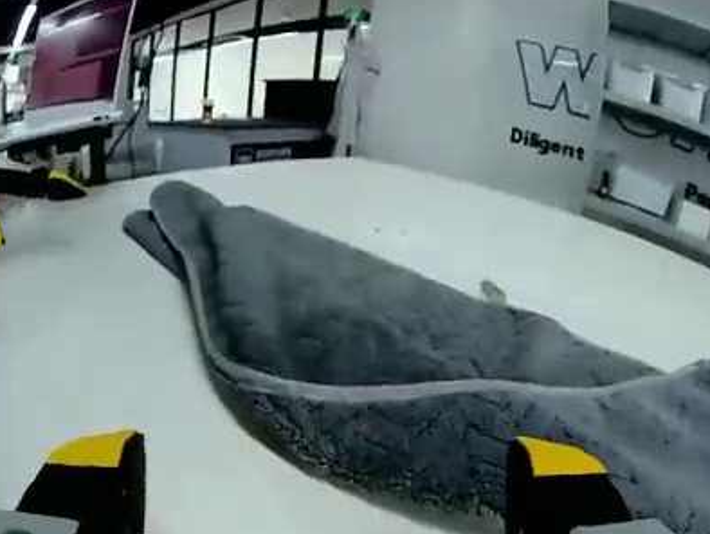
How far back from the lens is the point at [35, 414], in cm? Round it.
Depth: 13 centimetres.
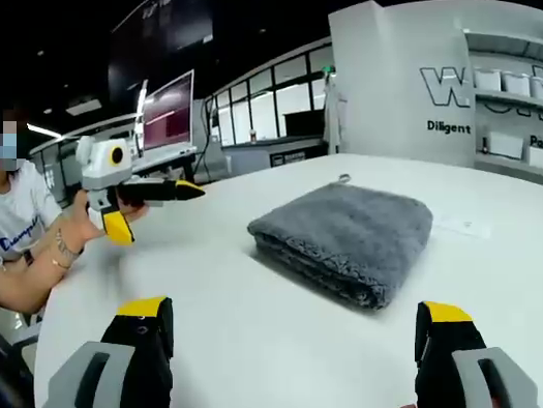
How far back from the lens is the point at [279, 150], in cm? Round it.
Depth: 230 centimetres.
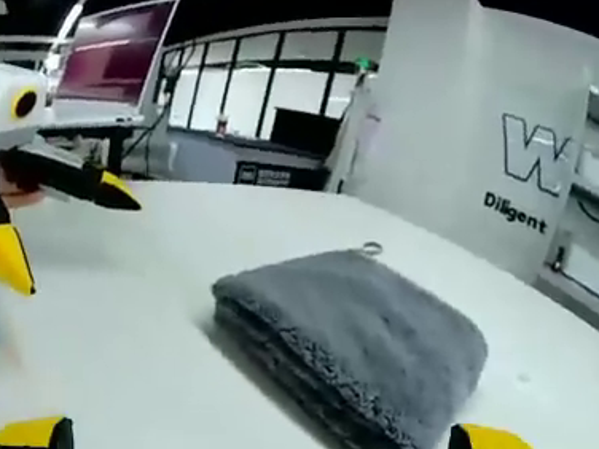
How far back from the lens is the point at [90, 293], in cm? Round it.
Depth: 24 centimetres.
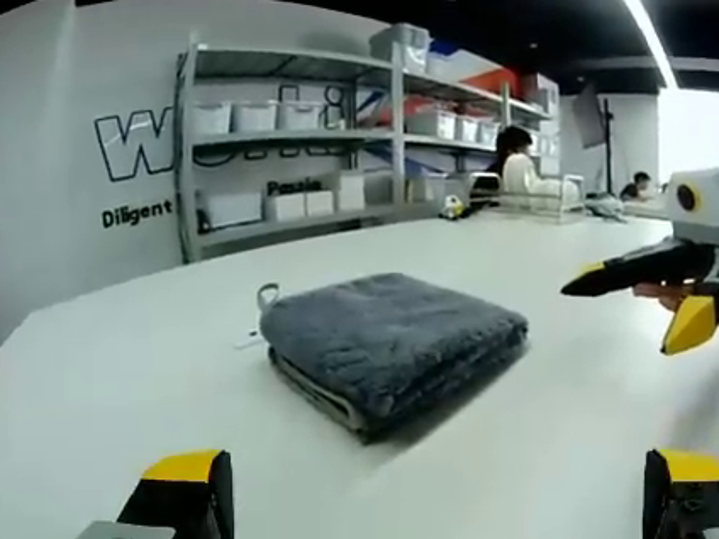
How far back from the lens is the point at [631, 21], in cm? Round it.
Depth: 243 centimetres.
